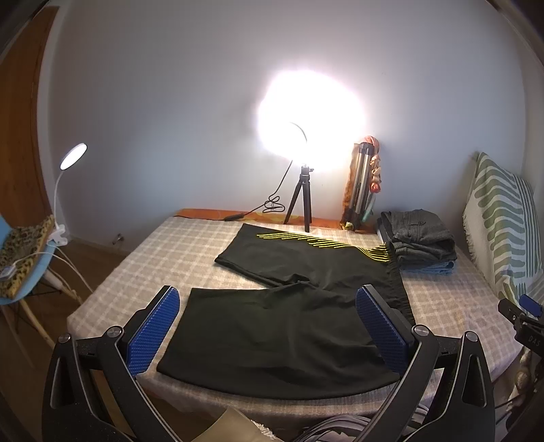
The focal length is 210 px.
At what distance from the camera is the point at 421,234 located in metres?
0.468

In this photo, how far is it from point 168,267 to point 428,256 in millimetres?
673

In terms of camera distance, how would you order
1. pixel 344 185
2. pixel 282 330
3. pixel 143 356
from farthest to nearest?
pixel 344 185
pixel 282 330
pixel 143 356

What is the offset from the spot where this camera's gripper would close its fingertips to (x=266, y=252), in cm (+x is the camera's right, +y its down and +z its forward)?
(-0.3, 3.5, 39.4)

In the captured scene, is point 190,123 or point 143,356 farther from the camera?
point 190,123

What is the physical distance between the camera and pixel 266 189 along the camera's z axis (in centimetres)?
68.2

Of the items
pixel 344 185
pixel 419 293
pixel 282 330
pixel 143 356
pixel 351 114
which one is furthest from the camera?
pixel 344 185

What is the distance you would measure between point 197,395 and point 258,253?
362 millimetres

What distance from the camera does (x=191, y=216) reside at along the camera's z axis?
709 mm

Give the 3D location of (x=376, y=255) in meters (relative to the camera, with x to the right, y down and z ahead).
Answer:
(0.307, 0.084, 0.520)

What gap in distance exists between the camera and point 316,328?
0.327 m

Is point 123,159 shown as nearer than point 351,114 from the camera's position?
No

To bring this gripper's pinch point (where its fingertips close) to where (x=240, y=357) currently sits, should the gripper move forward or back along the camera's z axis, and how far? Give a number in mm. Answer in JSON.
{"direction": "forward", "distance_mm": 145}

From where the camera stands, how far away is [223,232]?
0.621m

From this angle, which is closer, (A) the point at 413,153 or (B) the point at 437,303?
(B) the point at 437,303

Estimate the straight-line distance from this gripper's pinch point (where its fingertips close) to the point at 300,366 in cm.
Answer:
23.2

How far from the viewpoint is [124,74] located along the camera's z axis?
519 millimetres

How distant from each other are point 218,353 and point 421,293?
47.6 centimetres

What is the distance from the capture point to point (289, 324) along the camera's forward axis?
1.101ft

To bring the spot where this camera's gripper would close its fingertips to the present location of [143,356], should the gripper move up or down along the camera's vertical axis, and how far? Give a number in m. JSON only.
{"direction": "down", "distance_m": 0.020}

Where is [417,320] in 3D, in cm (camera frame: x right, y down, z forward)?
(32.3, 20.6, 32.5)

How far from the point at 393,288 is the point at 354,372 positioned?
240mm

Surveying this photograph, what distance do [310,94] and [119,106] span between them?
2.461 feet

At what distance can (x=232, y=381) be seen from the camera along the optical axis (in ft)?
0.776

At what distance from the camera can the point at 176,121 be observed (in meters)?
0.612

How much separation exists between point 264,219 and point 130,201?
638mm

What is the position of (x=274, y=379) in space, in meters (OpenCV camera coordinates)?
(0.010, 0.227, 0.244)
